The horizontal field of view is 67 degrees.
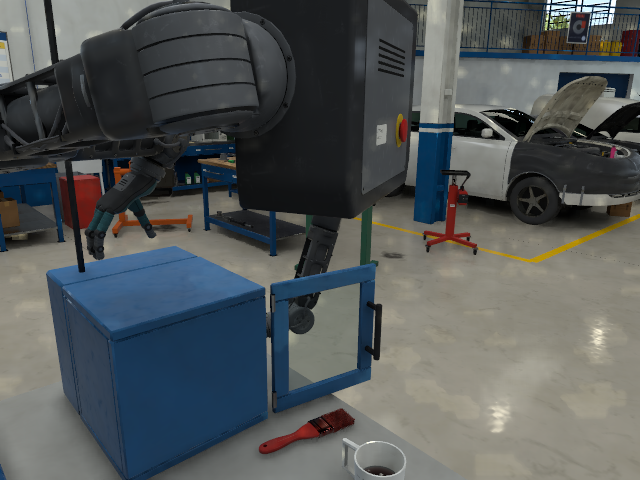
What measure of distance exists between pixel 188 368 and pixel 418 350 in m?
2.56

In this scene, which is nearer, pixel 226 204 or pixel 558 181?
pixel 558 181

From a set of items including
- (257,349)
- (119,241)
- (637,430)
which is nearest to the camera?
(257,349)

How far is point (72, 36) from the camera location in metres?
7.38

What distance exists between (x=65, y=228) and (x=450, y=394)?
540.8 cm

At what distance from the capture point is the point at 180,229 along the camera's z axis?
6.28 meters

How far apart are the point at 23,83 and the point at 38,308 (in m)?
3.92

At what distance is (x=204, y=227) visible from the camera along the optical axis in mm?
6391

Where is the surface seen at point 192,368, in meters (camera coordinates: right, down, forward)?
(-0.246, 0.248, 0.940)

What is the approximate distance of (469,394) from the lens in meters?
2.78

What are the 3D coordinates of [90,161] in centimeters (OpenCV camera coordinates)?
(-345.8, -118.3, 734.4)

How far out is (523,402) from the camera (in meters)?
2.71

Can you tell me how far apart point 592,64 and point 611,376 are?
40.948 ft

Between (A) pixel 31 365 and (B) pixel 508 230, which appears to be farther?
(B) pixel 508 230

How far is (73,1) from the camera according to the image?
23.921ft

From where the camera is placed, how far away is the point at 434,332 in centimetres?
353.2

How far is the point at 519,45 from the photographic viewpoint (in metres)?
16.09

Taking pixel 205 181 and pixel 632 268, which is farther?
pixel 205 181

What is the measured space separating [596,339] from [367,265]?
3013mm

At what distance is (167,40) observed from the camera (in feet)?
1.33

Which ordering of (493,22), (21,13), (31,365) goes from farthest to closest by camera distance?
(493,22)
(21,13)
(31,365)

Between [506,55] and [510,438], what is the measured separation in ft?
39.25

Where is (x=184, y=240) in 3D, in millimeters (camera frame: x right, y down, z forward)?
(-1608, 6, 5785)
